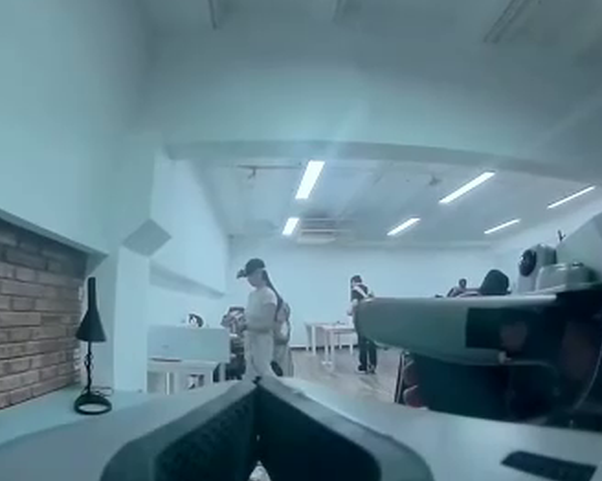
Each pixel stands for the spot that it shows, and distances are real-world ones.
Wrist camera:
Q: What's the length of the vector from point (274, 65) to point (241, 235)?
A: About 3.83 meters
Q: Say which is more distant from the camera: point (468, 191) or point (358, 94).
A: Point (468, 191)
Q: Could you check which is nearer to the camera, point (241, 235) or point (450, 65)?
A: Point (450, 65)
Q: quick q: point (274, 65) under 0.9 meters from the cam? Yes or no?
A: No
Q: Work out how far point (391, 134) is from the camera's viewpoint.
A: About 1.72 meters
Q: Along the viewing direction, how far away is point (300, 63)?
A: About 1.76 meters
